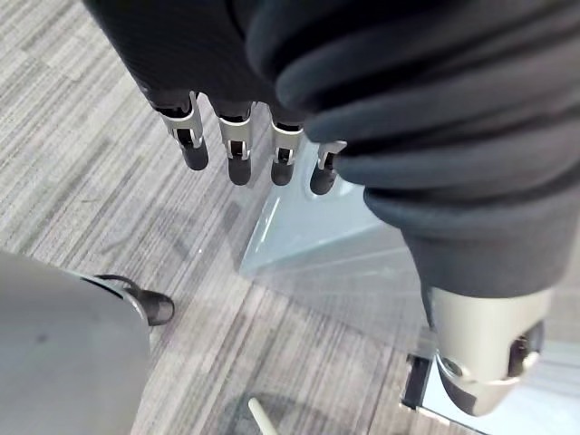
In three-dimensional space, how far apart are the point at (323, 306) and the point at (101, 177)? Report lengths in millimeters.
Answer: Somewhere around 543 millimeters.
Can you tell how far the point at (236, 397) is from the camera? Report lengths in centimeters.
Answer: The point at (236, 397) sits about 56.4 centimeters away.
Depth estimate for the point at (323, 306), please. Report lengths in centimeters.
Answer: Somewhere near 60.4 centimeters.
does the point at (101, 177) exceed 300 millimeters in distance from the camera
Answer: Yes
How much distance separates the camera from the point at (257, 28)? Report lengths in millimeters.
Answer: Roughly 59 millimeters from the viewpoint.
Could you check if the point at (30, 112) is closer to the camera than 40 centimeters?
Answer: No
